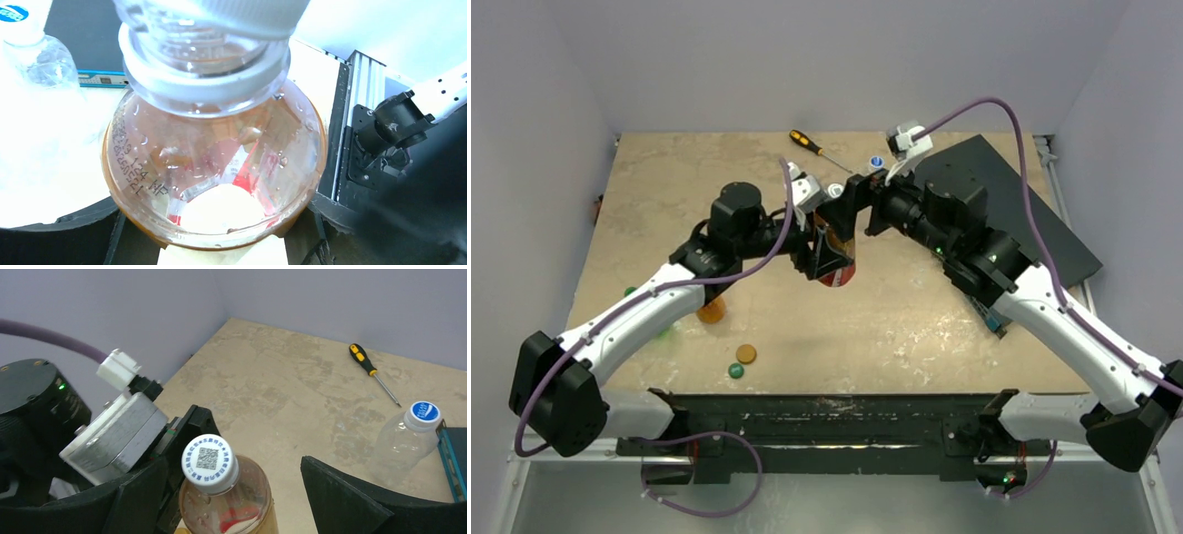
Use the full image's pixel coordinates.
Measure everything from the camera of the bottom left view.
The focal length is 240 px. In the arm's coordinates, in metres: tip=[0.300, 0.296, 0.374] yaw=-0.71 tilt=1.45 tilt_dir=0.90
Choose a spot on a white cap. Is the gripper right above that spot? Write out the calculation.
White cap: at (209, 462)
Where the gripper would land: (233, 463)
Offset right in the picture ≈ -0.009 m
Offset up in the picture ≈ -0.006 m
Picture right, in the arm's axes = (cos(yaw), sin(yaw)) = (cos(-0.71), sin(-0.71)) = (0.758, -0.652)
Picture up, in the arm's axes = (-sin(yaw), cos(yaw)) = (0.652, 0.758)
Move = offset right × picture right + offset up × picture up = -0.009 × (0.758, -0.652) + (-0.006) × (0.652, 0.758) = (-0.011, 0.001) m
Goal = tip + move = (0.300, 0.296) + (-0.011, 0.001) = (0.289, 0.297) m
Length of the move = √((-0.011)² + 0.001²) = 0.011 m
Lined up (within 0.02 m)? 0.011 < 0.02, so yes
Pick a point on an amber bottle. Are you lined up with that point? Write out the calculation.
Amber bottle: at (245, 504)
Where the gripper would land: (233, 463)
Offset right in the picture ≈ 0.001 m
Offset up in the picture ≈ -0.018 m
Picture right, in the arm's axes = (cos(yaw), sin(yaw)) = (cos(-0.71), sin(-0.71)) = (0.758, -0.652)
Picture up, in the arm's axes = (-sin(yaw), cos(yaw)) = (0.652, 0.758)
Move = offset right × picture right + offset up × picture up = 0.001 × (0.758, -0.652) + (-0.018) × (0.652, 0.758) = (-0.011, -0.014) m
Goal = tip + move = (0.300, 0.296) + (-0.011, -0.014) = (0.289, 0.282) m
Length of the move = √((-0.011)² + (-0.014)²) = 0.018 m
Lined up (within 0.02 m)? 0.018 < 0.02, so yes
